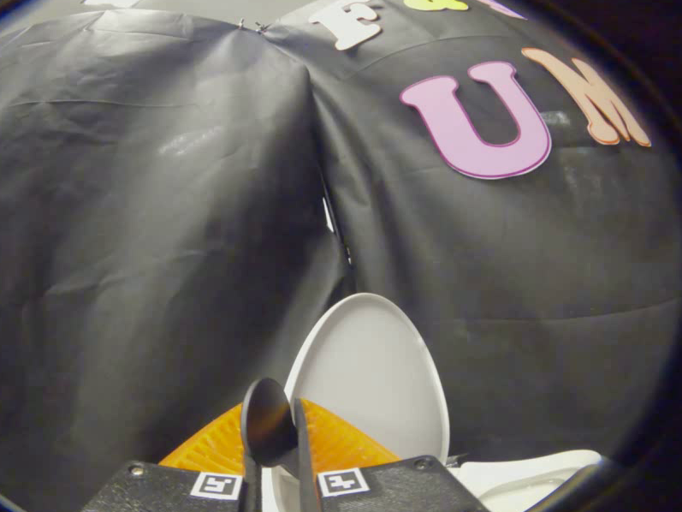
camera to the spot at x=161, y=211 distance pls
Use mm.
336 mm
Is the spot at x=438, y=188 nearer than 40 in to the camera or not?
Yep
